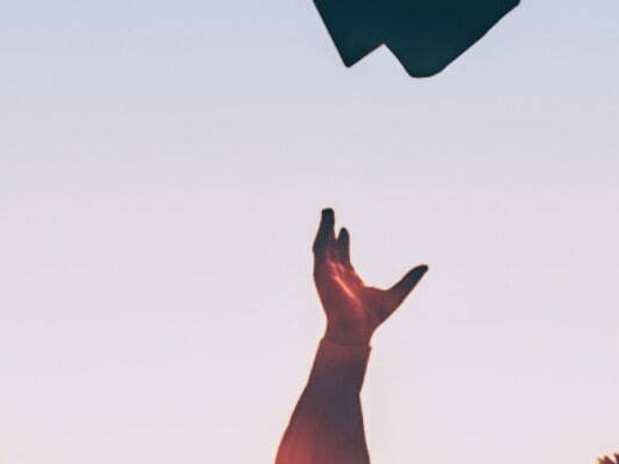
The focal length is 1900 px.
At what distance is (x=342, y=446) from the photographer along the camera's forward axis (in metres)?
2.08

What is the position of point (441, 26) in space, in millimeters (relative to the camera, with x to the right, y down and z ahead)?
(290, -453, 4172)

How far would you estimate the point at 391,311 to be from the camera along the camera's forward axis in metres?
2.34

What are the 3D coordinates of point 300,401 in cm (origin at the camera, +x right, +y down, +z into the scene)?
(-1, 19, 214)

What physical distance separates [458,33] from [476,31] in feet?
0.13

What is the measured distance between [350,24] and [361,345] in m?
2.01

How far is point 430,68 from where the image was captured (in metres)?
4.18

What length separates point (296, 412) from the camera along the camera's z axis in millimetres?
2118

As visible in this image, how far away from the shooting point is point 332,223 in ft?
8.09

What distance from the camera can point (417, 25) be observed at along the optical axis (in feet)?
13.7

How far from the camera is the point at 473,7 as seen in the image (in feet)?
13.7

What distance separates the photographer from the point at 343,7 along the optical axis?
419cm

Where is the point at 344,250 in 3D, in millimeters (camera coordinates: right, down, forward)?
(46, 24, 2449)
